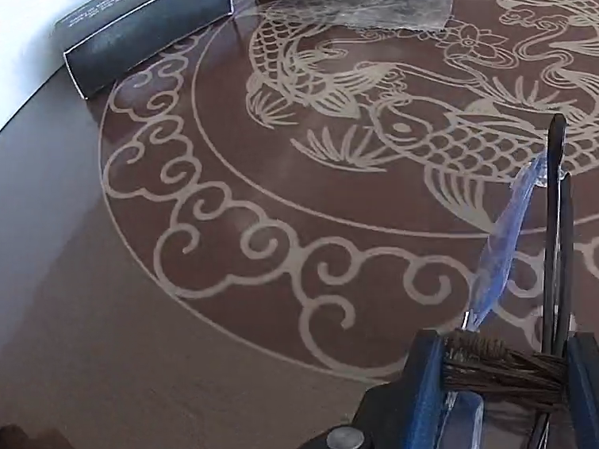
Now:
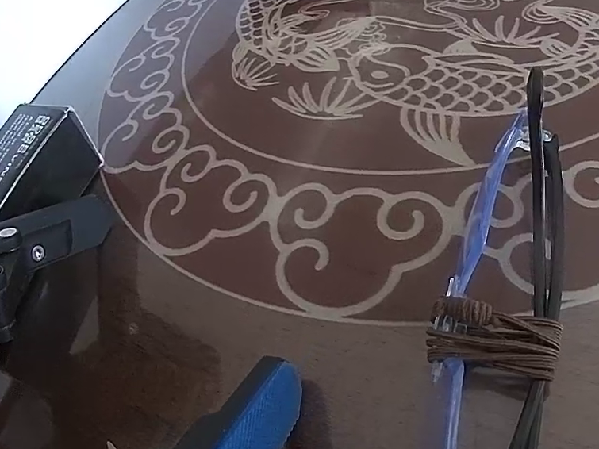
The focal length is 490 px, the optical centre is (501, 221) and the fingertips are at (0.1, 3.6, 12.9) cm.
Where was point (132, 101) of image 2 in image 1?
[137, 120]
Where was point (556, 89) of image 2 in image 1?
[575, 159]
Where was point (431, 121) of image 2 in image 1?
[455, 184]
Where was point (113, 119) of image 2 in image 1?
[116, 138]
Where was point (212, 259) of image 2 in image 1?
[229, 306]
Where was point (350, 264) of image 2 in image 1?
[376, 325]
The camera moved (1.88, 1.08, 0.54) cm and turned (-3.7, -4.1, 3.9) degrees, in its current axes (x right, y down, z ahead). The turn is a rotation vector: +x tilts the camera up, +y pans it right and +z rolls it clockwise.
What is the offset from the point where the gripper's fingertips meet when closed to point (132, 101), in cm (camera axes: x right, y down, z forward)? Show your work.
In image 1: (137, 120)
Lens distortion: too large to triangulate
Depth by eye: about 18.1 cm
Right of the camera: about -17.8 cm
Down from the camera: about -5.8 cm
From the fingertips = (right, down, depth) - fingertips = (-17.8, -5.8, 18.1) - (0.1, 3.6, 12.9) = (-17.9, -9.4, 5.2) cm
Would the fingertips close on that exact spot? no
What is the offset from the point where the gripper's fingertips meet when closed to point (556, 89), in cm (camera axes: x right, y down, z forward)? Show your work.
In image 1: (575, 159)
Lens distortion: small
Corrected for the turn = (575, 159) rotated by (3.7, 4.1, -3.9) degrees = (607, 119)
Shift in x = 607 - 556 = 51 px
Pixels from centre = 607 - 501 = 106 px
Depth = (focal length * move right - pixels from centre * move ahead) / shift = (490 * 1.88 - 106 * 0.54) / 51 = (921.2 - 57.24) / 51 = 863.96 / 51 = 16.9 cm
Right of the camera: about 2.0 cm
Down from the camera: about -4.7 cm
From the fingertips = (right, down, depth) - fingertips = (2.0, -4.7, 16.9) - (0.1, 3.6, 12.9) = (1.9, -8.3, 4.0) cm
Would the fingertips close on that exact spot? no
